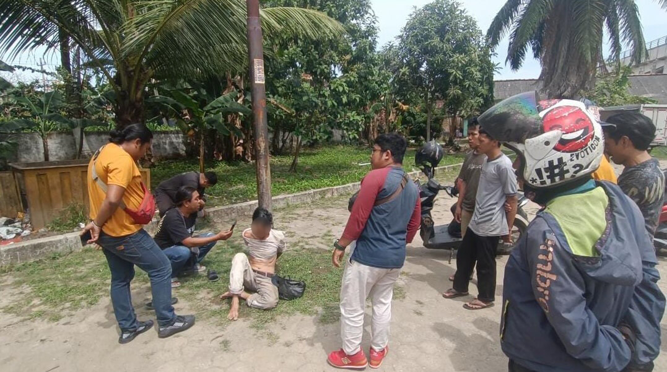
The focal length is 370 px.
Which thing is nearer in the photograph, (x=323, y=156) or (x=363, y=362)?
(x=363, y=362)

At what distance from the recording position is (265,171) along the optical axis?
3.41 metres

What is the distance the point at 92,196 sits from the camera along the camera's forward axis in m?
2.67

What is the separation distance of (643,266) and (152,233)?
5506mm

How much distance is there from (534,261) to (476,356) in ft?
5.87

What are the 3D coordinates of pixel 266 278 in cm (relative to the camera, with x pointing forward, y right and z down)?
(340, -61, 84)

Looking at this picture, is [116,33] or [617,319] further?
[116,33]

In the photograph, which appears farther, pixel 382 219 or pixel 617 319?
pixel 382 219

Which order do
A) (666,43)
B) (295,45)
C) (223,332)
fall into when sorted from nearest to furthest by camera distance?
1. (223,332)
2. (295,45)
3. (666,43)

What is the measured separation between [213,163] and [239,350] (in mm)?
9400

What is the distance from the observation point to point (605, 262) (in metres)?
1.17

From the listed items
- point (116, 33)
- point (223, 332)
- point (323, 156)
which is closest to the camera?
point (223, 332)

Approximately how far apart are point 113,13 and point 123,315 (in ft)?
15.8

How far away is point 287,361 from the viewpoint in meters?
2.63

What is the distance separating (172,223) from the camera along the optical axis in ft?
11.1

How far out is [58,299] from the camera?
3555mm

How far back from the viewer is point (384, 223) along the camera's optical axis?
2.34 metres

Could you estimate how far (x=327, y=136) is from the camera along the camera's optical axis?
9.34 m

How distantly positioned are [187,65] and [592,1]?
14596 millimetres

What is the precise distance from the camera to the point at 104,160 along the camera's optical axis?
2.56 meters

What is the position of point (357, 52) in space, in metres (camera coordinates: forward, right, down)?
(9.42, 0.59, -3.35)

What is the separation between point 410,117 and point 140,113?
1575cm

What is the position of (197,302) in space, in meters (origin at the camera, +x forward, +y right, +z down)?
(3.49, -1.26, 1.09)
